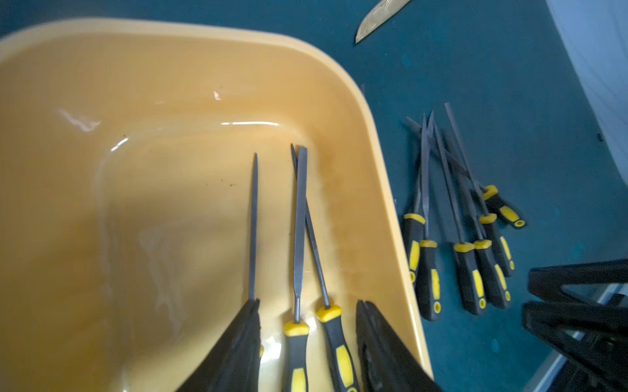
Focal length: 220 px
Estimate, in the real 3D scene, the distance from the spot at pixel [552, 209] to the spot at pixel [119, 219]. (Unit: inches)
Approximately 17.5 inches.
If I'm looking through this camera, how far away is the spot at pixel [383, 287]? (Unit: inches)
Approximately 5.0 inches.
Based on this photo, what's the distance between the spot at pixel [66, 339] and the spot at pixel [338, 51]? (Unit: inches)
Approximately 10.1 inches.
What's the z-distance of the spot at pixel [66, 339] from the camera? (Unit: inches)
Approximately 4.1 inches.
